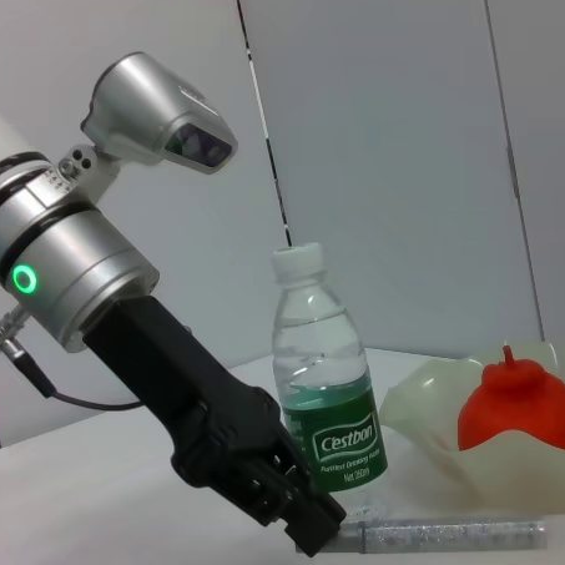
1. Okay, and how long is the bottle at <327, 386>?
14.8 cm
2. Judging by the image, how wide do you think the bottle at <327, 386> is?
5.7 cm
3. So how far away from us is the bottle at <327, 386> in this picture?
45.1 cm
